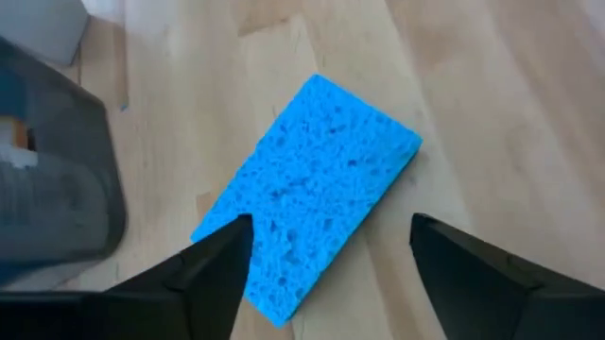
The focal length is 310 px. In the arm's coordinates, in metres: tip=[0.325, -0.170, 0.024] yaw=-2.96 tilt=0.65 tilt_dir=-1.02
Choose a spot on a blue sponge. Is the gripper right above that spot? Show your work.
Blue sponge: pixel (335, 151)
Where the gripper would land: (342, 230)
Error right in the image ~ -0.002 m
Error up in the image ~ 0.035 m
Image right, in the arm's axes = (cos(yaw), sin(yaw)) = (cos(-2.96), sin(-2.96)) = (-0.984, -0.181)
Image up, in the arm's axes = (-sin(yaw), cos(yaw)) = (0.181, -0.984)
Move = error right * image right + error up * image up = -0.002 * (-0.984, -0.181) + 0.035 * (0.181, -0.984) = (0.008, -0.034) m
Target = tip + move = (0.325, -0.170) + (0.008, -0.034) = (0.333, -0.204) m
Length of the move = sqrt(0.008**2 + (-0.034)**2) = 0.035 m
Lined up (within 0.02 m)? 0.035 >= 0.02, so no
